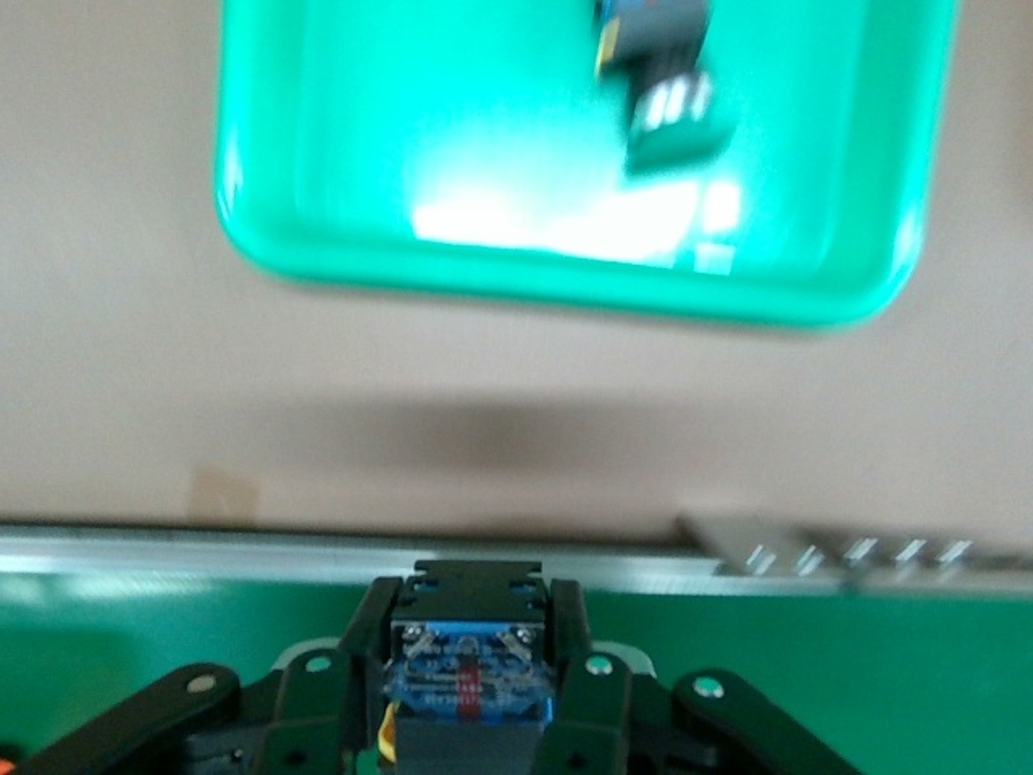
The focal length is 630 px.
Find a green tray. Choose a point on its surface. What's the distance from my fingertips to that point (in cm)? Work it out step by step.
Where the fingertips would meet: pixel (479, 617), depth ≈ 16.4 cm
Green tray: pixel (414, 144), depth ≈ 24.1 cm
Ahead = object depth − fingertip depth = 24.1 − 16.4 = 7.7 cm
Right of the fingertips ≈ -3.1 cm
Down from the fingertips ≈ -15.5 cm
Straight-line distance = √(ahead² + right² + down²) = √(7.7² + (-3.1)² + (-15.5)²) = 17.6 cm
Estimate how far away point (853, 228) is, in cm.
23.4
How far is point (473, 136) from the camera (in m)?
0.240
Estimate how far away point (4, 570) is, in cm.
19.1
